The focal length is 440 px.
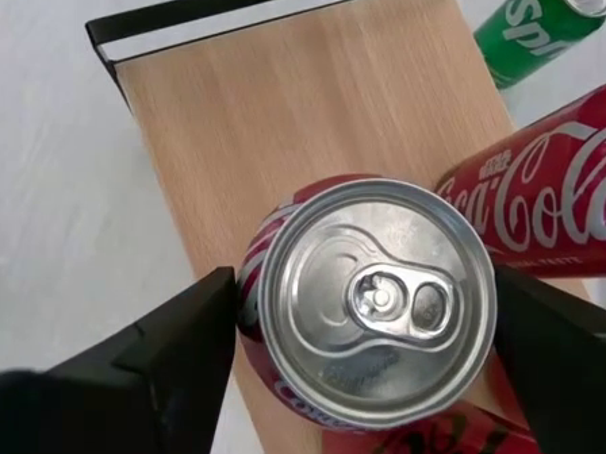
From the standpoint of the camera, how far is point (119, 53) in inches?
7.76

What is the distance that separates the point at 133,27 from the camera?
187 mm

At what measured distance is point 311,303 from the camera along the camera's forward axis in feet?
0.314

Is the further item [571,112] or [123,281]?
[123,281]

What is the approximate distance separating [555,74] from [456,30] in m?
0.260

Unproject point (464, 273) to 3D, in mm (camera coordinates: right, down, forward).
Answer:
(38, 11, 102)

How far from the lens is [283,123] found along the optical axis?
0.755ft

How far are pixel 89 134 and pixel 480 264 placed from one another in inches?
13.43

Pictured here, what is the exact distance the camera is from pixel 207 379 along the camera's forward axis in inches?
3.33

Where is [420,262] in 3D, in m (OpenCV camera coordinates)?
(0.027, 0.008, 0.101)

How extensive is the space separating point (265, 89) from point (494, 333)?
0.570 ft

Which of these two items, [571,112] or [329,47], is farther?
[329,47]

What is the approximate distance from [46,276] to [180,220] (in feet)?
0.607

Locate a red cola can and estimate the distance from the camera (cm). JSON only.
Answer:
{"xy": [376, 301], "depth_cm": 9.7}

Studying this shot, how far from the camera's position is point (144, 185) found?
1.174 feet

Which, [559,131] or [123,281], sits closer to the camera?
[559,131]

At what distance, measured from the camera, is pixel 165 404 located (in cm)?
6.8

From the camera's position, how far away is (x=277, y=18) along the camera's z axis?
23.5 cm
